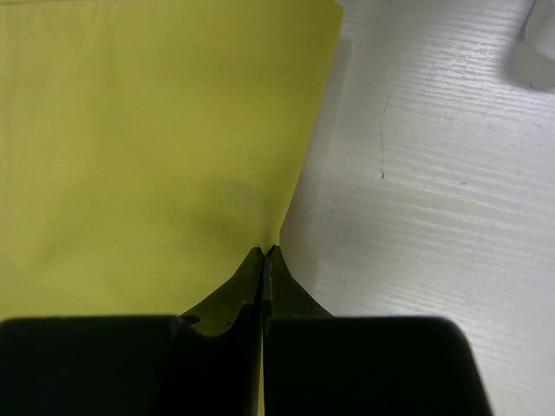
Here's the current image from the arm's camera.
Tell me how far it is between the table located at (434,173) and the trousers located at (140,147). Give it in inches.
approx 6.2 in
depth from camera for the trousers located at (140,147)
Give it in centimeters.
19.6 cm.
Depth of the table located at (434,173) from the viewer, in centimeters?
Close to 16.3 cm.
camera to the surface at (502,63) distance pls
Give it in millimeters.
The depth is 147 mm.
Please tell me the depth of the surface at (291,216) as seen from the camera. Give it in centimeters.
Its depth is about 18.7 cm.
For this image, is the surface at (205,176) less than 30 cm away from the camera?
yes
